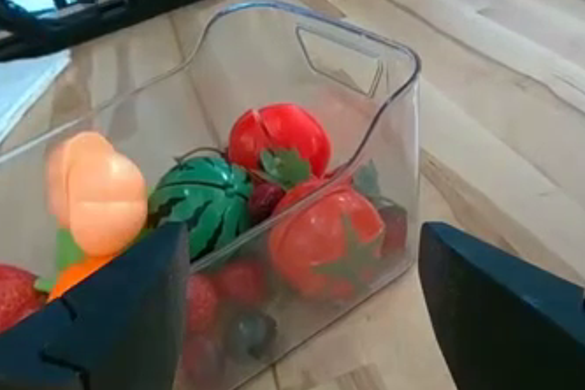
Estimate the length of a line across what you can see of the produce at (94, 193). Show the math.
Actual size ≈ 5.2 cm
Opposite edges: (60, 225), (130, 161)
Size in the image = √((130 - 60)² + (225 - 161)²) = 95 px
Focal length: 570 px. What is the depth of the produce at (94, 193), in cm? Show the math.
Distance from the camera = focal length × actual size / size in the image = 570 × 5.2 / 95 = 31.2 cm
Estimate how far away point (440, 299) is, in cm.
9.7
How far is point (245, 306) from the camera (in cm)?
23.2
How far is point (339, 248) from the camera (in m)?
0.245
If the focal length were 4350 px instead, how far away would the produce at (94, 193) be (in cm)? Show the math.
Distance from the camera = focal length × actual size / size in the image = 4350 × 5.2 / 95 = 238.1 cm
